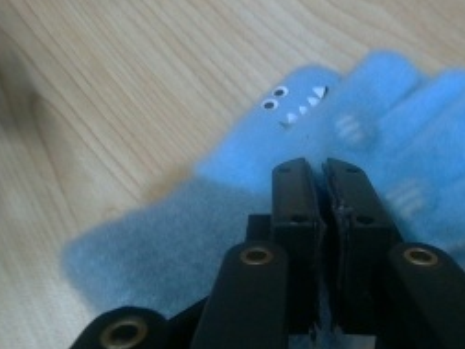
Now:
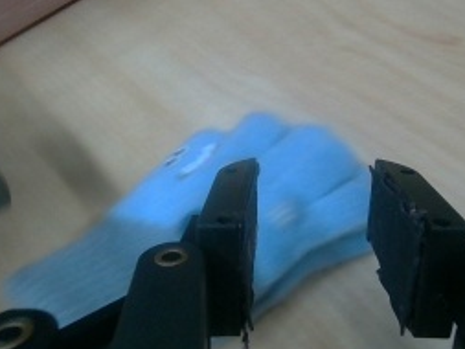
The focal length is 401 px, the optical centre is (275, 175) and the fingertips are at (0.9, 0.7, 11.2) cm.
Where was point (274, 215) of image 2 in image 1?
[397, 197]
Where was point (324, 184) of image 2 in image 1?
out of view
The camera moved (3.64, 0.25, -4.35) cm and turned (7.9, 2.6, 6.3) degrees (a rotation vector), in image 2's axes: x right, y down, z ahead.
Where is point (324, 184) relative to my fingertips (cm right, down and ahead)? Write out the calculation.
Same point in image 1: out of view, so can't triangulate
Depth by eye ~ 17.0 cm
Right of the camera = (x - centre x) * depth / focal length = (324 - 275) * 17.0 / 401 = 2.1 cm
Down from the camera = (y - centre y) * depth / focal length = (184 - 175) * 17.0 / 401 = 0.4 cm
From the fingertips = (right, down, depth) - fingertips = (2.1, 0.4, 17.0) - (0.9, 0.7, 11.2) = (1.2, -0.3, 5.8) cm
Between the fingers? no
